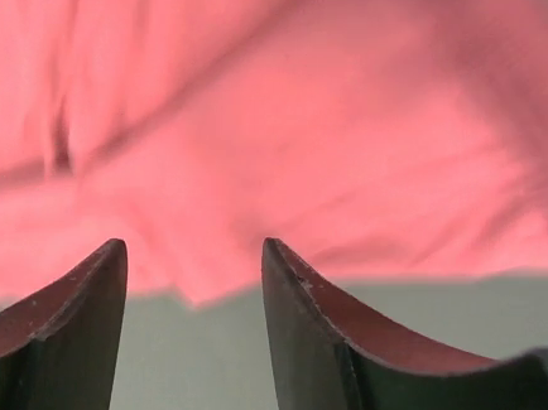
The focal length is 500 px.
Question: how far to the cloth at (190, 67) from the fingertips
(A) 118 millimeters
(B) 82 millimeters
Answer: (A)

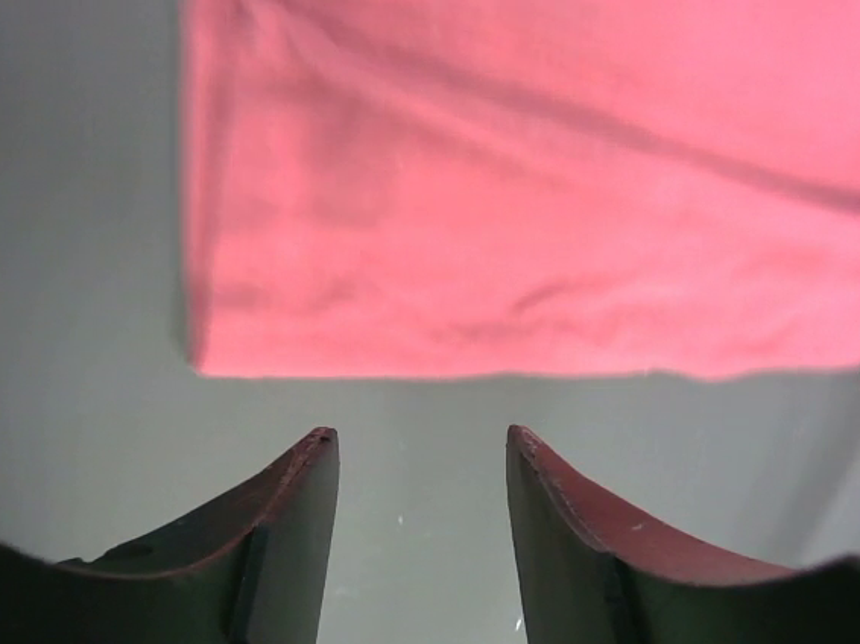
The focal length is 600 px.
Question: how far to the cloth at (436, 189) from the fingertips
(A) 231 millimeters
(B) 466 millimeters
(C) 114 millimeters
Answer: (C)

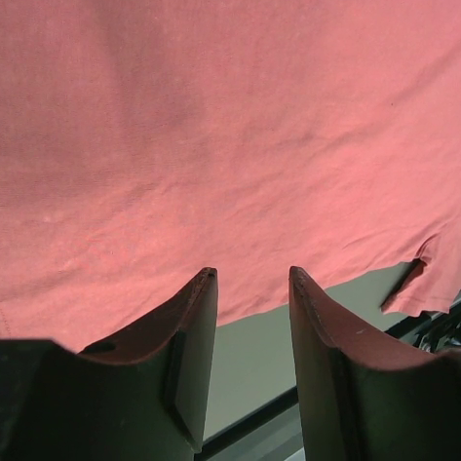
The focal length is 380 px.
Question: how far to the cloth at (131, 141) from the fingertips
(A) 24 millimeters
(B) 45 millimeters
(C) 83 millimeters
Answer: (C)

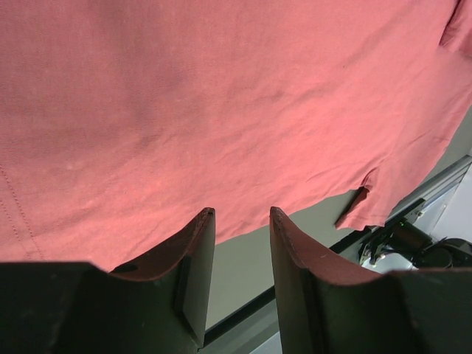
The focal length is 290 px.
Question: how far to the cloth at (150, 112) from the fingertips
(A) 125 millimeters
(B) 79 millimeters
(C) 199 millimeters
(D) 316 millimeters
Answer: (B)

